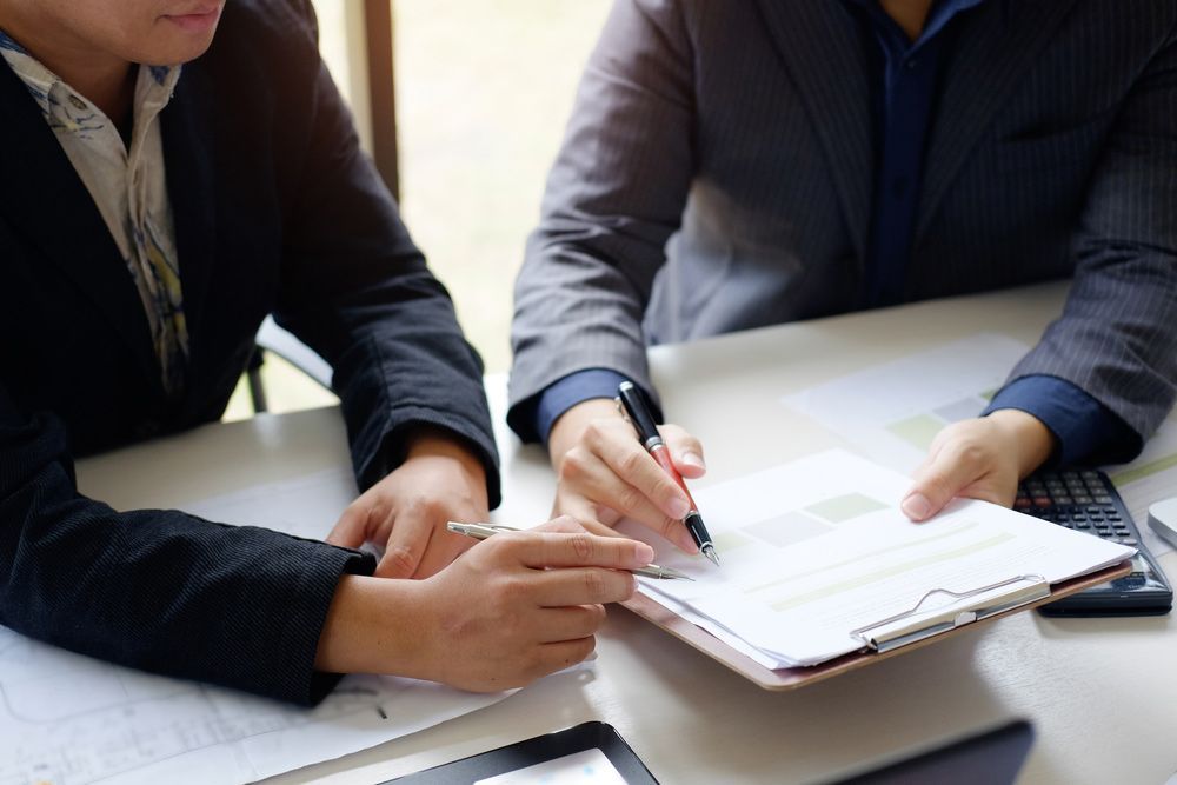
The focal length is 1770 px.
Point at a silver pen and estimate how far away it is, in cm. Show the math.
Pixel: (497, 527)
Edge pixels: (447, 523), (692, 579)
Apparent span = sqrt((692 - 447)**2 + (579 - 523)**2) = 251 px
Physical span ~ 14.9 cm
Distance from the camera = focal length * physical span / apparent span = 1770 * 14.9 / 251 = 105.1 cm
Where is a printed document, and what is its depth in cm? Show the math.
Pixel: (851, 559)
Edge pixels: (643, 580), (1134, 549)
Apparent span = sqrt((1134 - 643)**2 + (580 - 549)**2) = 492 px
Physical span ~ 28.9 cm
Distance from the camera = focal length * physical span / apparent span = 1770 * 28.9 / 492 = 104.0 cm
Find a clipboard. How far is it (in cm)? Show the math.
Pixel: (879, 631)
Edge pixels: (629, 610), (1130, 571)
Apparent span = sqrt((1130 - 629)**2 + (610 - 571)**2) = 503 px
Physical span ~ 27.5 cm
Distance from the camera = focal length * physical span / apparent span = 1770 * 27.5 / 503 = 96.8 cm
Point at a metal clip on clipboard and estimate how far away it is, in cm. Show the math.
Pixel: (951, 616)
Edge pixels: (855, 637), (1048, 583)
Apparent span = sqrt((1048 - 855)**2 + (637 - 583)**2) = 200 px
Physical span ~ 10.9 cm
Distance from the camera = focal length * physical span / apparent span = 1770 * 10.9 / 200 = 96.5 cm
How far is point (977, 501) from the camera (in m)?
1.114
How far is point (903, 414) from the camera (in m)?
1.293
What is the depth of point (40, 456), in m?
1.082
